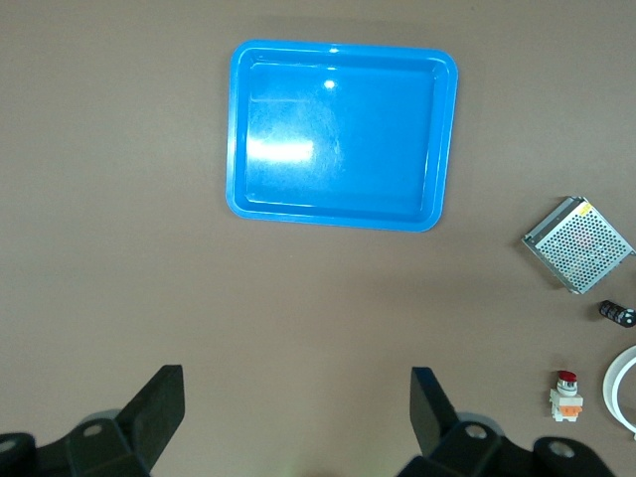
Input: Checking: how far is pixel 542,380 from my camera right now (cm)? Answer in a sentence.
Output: Pixel 542,380 lies at roughly 65.6 cm from the camera.
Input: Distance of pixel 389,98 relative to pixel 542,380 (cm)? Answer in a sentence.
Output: A straight line from pixel 542,380 to pixel 389,98 would be 53.7 cm long.
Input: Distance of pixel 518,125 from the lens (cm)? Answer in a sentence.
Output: The camera sees pixel 518,125 at a depth of 58.8 cm.
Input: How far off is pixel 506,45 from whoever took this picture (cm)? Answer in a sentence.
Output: The depth of pixel 506,45 is 57.0 cm.
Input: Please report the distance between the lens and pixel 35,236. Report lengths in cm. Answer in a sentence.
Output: Pixel 35,236 sits 65.7 cm from the camera.
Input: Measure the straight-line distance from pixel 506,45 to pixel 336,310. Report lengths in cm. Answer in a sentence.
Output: Going straight from pixel 506,45 to pixel 336,310 covers 48.7 cm.
